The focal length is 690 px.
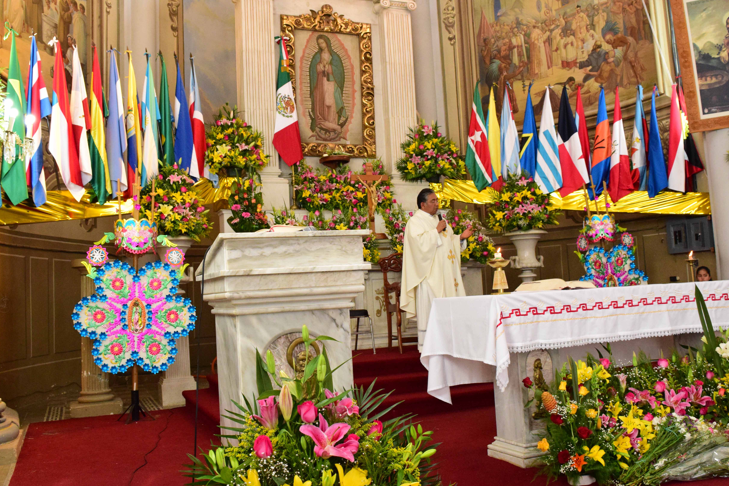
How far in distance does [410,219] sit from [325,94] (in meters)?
3.72

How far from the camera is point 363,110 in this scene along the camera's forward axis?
33.3 ft

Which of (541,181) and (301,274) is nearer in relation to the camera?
(301,274)

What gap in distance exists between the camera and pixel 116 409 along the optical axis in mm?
7347

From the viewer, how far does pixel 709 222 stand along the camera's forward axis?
965 centimetres

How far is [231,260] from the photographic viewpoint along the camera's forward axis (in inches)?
134

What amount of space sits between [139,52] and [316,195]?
3.83 meters

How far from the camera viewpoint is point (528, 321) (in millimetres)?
4511

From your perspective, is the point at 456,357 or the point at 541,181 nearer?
the point at 456,357

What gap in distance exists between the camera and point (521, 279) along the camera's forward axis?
40.4 feet

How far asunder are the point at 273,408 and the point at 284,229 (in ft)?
4.19

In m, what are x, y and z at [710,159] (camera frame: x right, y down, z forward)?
(4.45, -1.08, 8.91)

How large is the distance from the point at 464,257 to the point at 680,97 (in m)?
4.19

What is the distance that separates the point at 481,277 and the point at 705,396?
4.64m

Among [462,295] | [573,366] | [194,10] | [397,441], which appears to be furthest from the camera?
[194,10]

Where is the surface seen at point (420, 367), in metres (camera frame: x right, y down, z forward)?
(0.57, 1.27, 7.07)

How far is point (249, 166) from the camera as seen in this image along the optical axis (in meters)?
8.87

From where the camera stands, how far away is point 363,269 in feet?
11.7

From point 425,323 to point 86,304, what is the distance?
319 centimetres

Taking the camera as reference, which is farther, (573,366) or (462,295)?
(462,295)

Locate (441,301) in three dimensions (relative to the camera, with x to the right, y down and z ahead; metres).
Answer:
(0.56, 0.43, 5.04)

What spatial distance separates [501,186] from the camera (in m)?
9.87

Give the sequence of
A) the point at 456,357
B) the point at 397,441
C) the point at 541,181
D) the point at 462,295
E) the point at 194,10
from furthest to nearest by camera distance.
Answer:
the point at 194,10
the point at 541,181
the point at 462,295
the point at 456,357
the point at 397,441
